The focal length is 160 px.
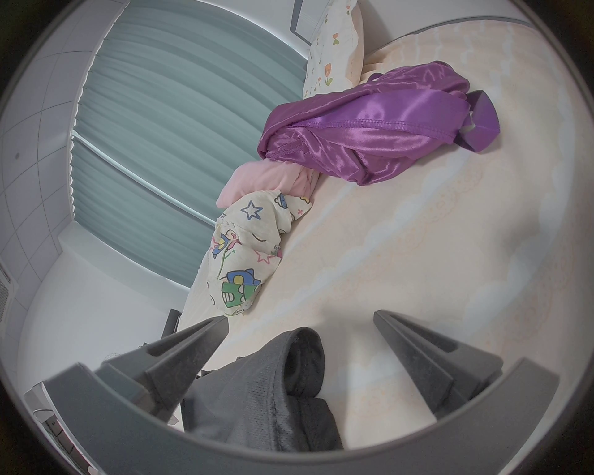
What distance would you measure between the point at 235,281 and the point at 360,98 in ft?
0.764

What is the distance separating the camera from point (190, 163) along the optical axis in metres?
1.250

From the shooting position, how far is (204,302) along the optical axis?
0.508 m

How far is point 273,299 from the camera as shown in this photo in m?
0.177

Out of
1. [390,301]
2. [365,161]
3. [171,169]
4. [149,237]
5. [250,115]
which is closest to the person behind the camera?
[390,301]

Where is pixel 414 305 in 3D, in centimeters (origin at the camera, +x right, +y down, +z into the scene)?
(6.3, 3.6, 7.0)

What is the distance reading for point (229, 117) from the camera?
107.8cm

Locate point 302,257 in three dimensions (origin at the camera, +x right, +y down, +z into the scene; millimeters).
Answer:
(6, 21, 174)

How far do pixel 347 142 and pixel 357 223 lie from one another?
7.0 centimetres

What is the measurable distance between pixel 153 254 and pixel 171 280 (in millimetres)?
582

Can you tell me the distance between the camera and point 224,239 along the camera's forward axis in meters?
0.226

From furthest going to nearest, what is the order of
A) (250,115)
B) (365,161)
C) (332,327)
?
(250,115), (365,161), (332,327)

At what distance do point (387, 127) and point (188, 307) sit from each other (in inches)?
49.50

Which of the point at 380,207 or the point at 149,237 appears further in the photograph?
the point at 149,237

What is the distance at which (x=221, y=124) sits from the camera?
109.9 centimetres

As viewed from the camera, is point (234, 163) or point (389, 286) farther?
point (234, 163)

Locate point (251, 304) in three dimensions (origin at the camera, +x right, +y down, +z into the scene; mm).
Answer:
(-63, 92, 211)

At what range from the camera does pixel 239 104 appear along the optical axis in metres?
1.026

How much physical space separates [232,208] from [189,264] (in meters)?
2.391

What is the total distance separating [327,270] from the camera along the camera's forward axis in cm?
13.5

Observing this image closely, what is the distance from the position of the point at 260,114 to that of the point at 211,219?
3.842 ft

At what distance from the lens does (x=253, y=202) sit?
195 mm

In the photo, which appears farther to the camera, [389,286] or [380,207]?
[380,207]
